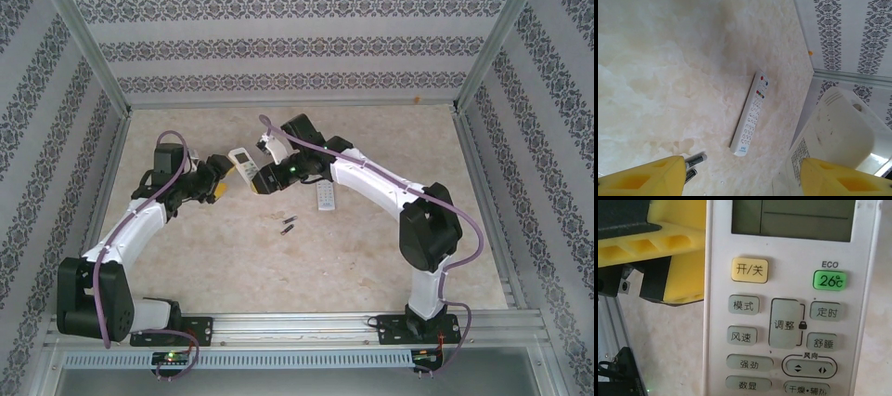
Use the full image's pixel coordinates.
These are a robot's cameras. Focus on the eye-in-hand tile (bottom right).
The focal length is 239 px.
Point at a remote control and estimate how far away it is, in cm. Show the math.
Location: (787, 299)
Edge pixels: (704, 320), (863, 325)
Apparent size = √((863 - 704)² + (325 - 320)²) = 159 px
True size ≈ 5.2 cm
Depth = focal length · true size / apparent size = 239 · 5.2 / 159 = 7.8 cm
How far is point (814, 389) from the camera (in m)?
0.081
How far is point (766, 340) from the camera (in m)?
0.079
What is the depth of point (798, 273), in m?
0.075
